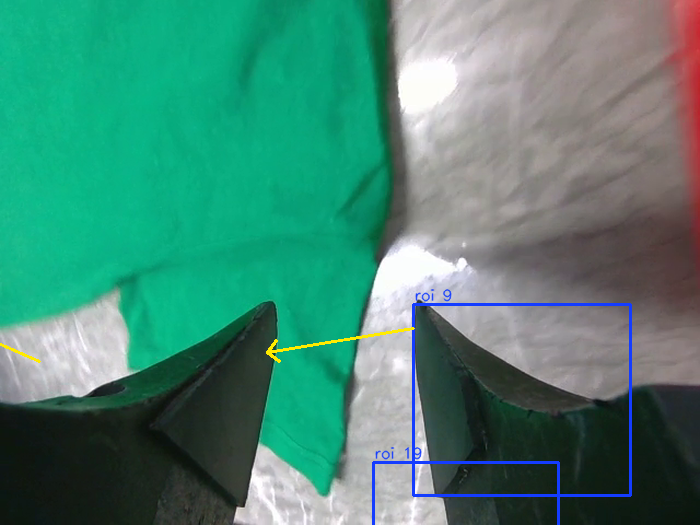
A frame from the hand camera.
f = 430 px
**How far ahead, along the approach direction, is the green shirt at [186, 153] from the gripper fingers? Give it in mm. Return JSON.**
{"value_mm": 100}

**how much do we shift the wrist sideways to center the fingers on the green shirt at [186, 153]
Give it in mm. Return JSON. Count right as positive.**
{"right_mm": -83}

